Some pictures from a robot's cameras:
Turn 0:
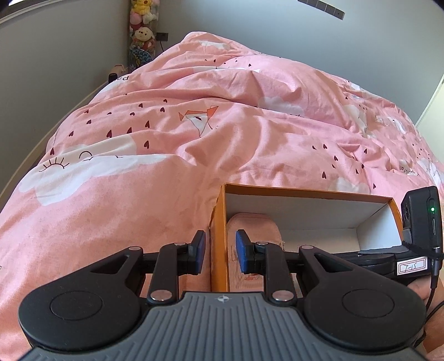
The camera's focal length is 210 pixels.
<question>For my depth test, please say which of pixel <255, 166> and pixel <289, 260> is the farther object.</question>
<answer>pixel <255, 166></answer>
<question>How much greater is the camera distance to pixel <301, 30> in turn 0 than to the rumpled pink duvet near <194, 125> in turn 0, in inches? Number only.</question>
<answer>36.8</answer>
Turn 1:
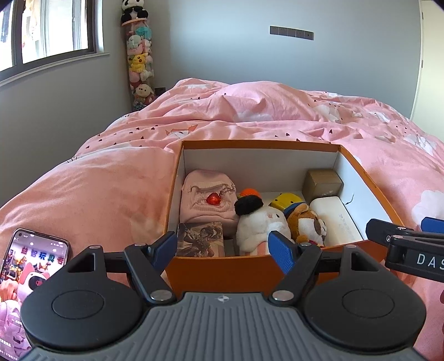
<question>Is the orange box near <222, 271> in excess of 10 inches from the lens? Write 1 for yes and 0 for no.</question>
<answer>0</answer>
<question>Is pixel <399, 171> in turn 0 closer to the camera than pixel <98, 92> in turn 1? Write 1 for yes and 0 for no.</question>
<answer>1</answer>
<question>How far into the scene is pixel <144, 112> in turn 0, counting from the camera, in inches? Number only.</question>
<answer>14.4</answer>
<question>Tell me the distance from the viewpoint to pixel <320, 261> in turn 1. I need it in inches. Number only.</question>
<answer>3.4</answer>
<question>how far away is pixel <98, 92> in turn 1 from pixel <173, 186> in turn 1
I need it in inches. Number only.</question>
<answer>67.0</answer>
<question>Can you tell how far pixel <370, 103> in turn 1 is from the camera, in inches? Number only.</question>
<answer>40.6</answer>
